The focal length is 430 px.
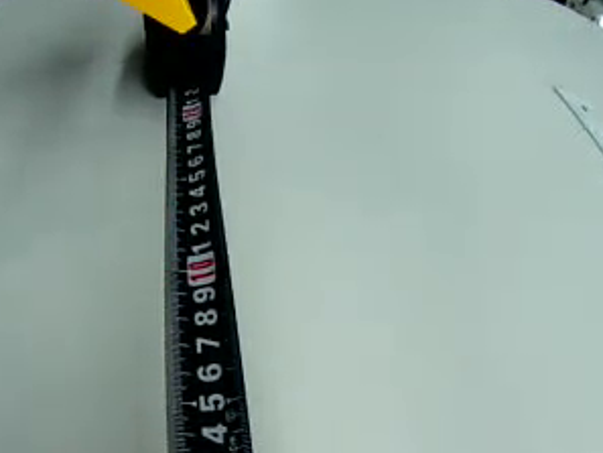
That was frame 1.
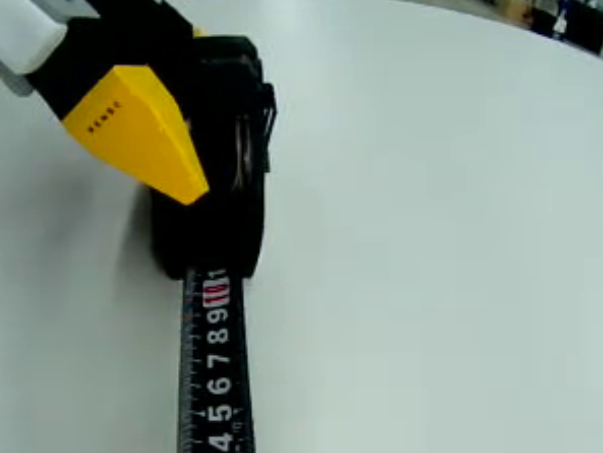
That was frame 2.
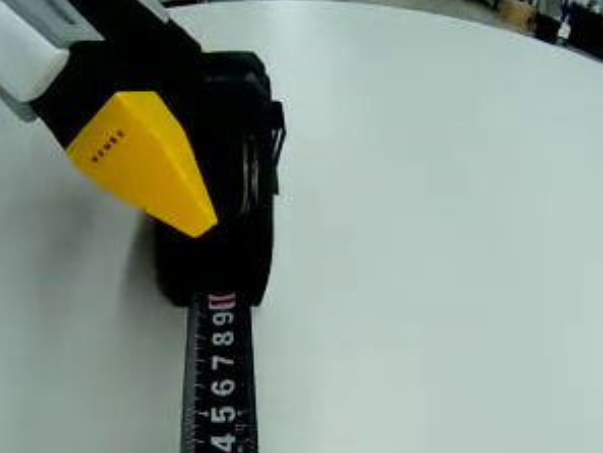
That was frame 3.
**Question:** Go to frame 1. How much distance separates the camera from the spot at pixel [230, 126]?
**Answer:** 21.8 cm

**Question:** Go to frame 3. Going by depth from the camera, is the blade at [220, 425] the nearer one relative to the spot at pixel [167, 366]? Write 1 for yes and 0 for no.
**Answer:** 1

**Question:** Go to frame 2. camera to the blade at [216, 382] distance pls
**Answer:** 12.3 cm

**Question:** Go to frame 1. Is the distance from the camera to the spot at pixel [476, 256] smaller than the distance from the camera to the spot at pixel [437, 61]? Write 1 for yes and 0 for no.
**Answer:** 1

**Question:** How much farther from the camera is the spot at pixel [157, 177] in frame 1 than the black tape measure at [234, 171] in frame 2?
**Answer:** 4.0 cm

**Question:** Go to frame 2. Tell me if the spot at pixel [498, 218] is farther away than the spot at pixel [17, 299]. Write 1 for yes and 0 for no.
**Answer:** 1

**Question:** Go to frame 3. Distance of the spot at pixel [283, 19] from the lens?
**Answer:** 47.0 cm

